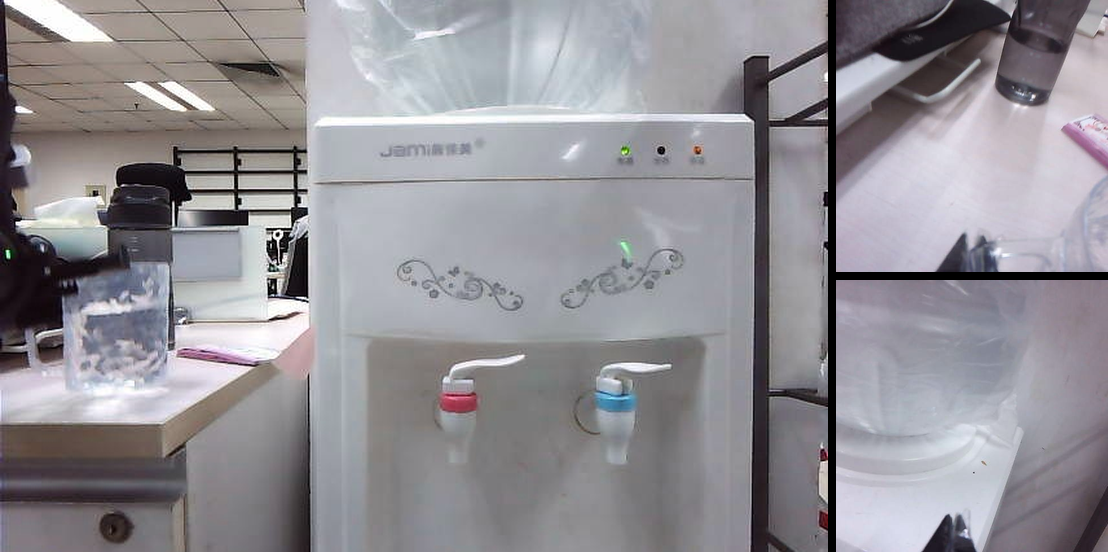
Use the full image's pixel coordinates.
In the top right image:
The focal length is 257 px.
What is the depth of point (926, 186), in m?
0.195
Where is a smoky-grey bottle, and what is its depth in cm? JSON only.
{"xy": [1036, 51], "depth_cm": 26.3}
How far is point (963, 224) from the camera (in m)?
0.179
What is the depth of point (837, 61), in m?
0.177
